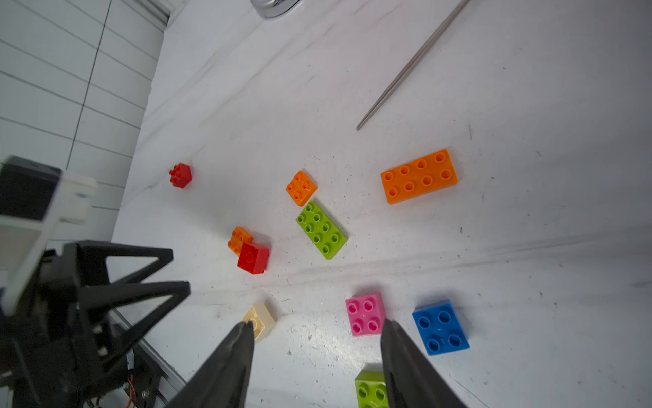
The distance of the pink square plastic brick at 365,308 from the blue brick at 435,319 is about 5.8cm.
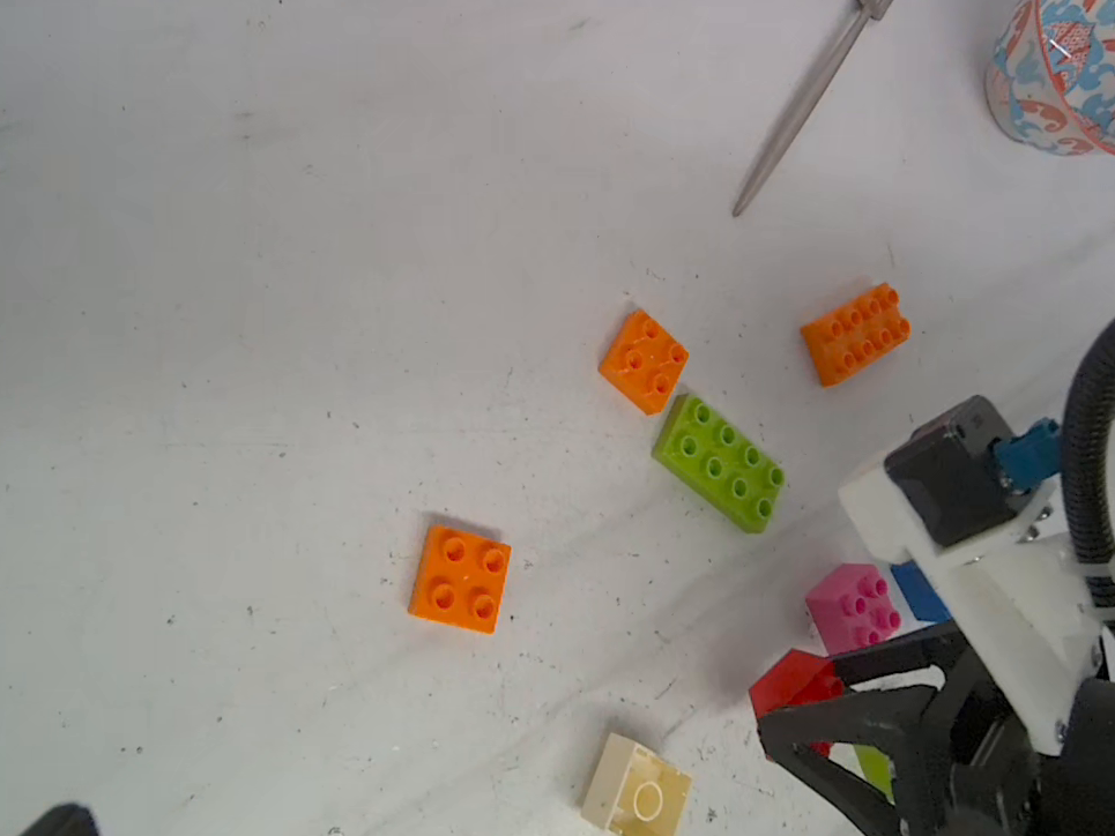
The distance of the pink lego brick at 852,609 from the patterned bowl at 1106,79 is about 38.9cm.
